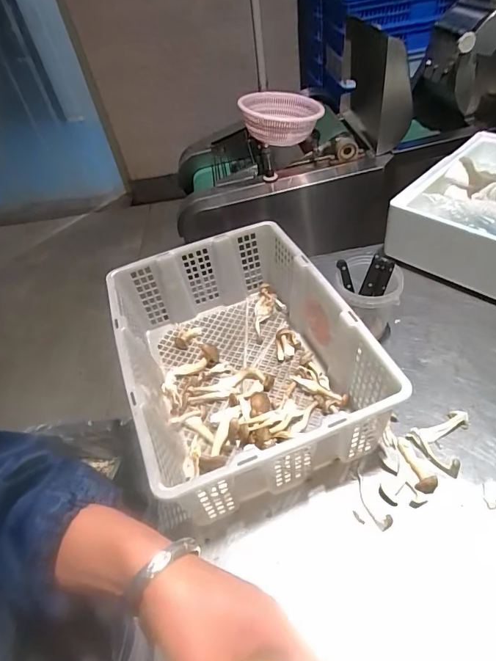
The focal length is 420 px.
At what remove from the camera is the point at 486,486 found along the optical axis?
0.612 meters

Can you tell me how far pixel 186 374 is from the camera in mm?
804

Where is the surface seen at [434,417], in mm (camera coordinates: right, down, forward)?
(310, 143, 695)

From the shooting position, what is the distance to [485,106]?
161.0 centimetres

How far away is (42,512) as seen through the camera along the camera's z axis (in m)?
0.301

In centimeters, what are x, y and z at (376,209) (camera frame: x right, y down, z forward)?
(44.5, -42.1, 142.2)

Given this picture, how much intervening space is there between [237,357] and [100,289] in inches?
87.84

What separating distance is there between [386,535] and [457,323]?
46.7 centimetres

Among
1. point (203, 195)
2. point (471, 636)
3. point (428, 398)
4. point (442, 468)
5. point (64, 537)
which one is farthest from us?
point (203, 195)

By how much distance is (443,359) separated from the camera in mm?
785

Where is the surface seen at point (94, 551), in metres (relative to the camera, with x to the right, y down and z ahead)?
(-0.104, 0.148, 0.287)

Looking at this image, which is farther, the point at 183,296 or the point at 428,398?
the point at 183,296

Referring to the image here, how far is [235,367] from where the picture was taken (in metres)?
0.808

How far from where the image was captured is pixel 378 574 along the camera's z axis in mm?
563

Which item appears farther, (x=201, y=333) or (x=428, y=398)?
(x=201, y=333)

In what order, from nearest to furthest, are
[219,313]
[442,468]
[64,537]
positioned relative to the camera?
[64,537]
[442,468]
[219,313]

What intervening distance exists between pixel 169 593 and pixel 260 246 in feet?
2.351

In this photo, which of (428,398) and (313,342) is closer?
(428,398)

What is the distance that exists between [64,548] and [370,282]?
65.8 centimetres

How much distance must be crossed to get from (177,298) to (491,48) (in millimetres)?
1635

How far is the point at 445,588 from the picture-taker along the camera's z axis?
0.540 metres

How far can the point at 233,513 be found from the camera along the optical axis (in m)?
0.622

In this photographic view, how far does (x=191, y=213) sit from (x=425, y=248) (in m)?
0.837
